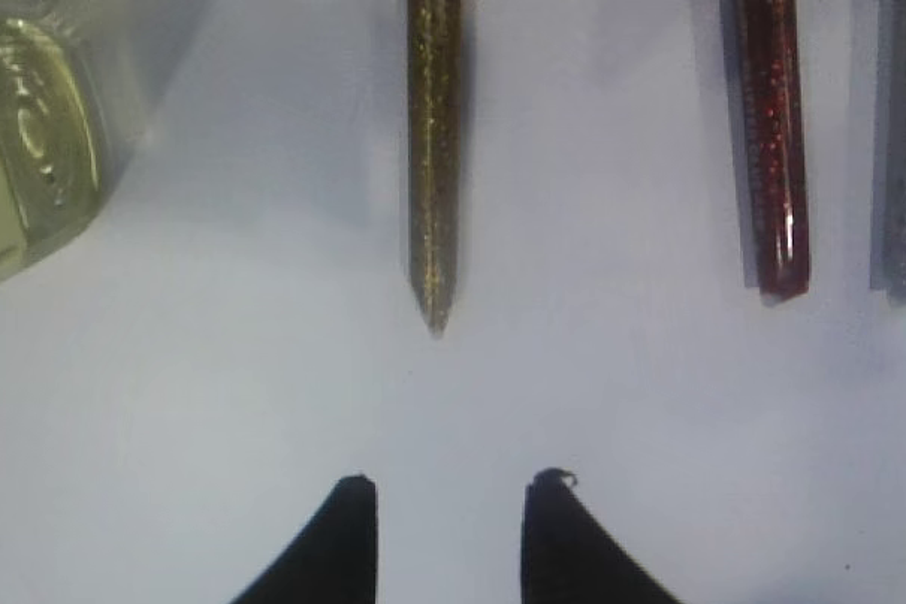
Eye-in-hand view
How far should the hand move laterally to line up with the bottle seen at (20, 148), in centimeters?
9.9 cm left

My fingers vs the red glue seen at (775, 148): how far apart, left to right, in centimeters?
8.8 cm right

Is the bottle seen at (20, 148) beyond where the jaws end up after a 4 cm advance along their pointing direction?
yes

how far in front of the tool tip is the red glue seen at (775, 148), along the approach
In centimeters, please.
10.4 cm

